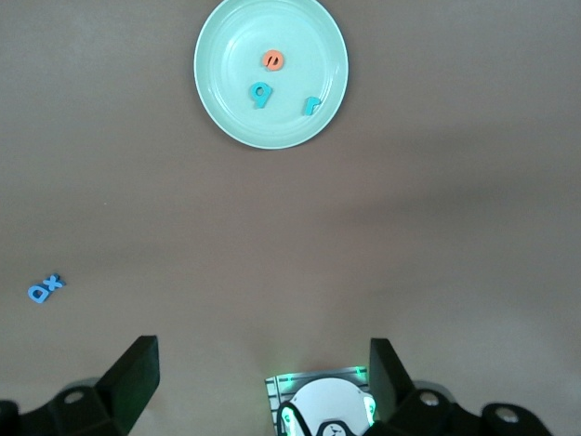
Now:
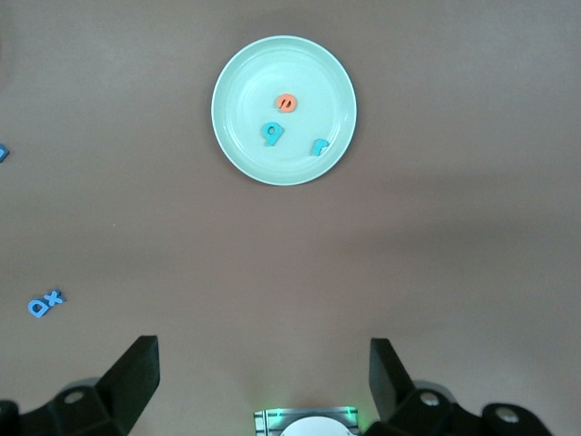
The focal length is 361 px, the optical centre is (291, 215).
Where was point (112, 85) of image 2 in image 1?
[86, 53]
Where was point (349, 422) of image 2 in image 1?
[359, 381]
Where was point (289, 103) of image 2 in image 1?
[276, 60]
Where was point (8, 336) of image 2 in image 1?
[13, 324]
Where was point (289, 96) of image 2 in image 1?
[276, 52]
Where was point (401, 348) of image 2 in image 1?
[407, 306]
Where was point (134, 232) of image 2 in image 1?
[127, 210]
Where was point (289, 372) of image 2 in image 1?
[297, 337]
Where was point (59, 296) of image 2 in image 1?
[58, 280]
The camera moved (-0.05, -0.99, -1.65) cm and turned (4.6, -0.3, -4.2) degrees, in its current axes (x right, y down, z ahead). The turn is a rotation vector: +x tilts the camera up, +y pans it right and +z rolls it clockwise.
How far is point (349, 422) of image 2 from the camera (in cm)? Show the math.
Match in image 1: (359, 381)
Lens distortion: small
Without the rotation = (359, 381) rotated by (-4.6, 0.3, 4.2) degrees = (350, 423)
Shift in x = 350 - 349 = 1 px, too small to triangulate
Estimated depth ~ 68.7 cm
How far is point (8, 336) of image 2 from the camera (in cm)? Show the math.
Match in image 1: (13, 324)
Lens distortion: small
Without the rotation = (13, 324) rotated by (-4.6, 0.3, 4.2) degrees = (0, 335)
Shift in x = 0 - 8 = -8 px, too small to triangulate
Estimated depth ~ 62.6 cm
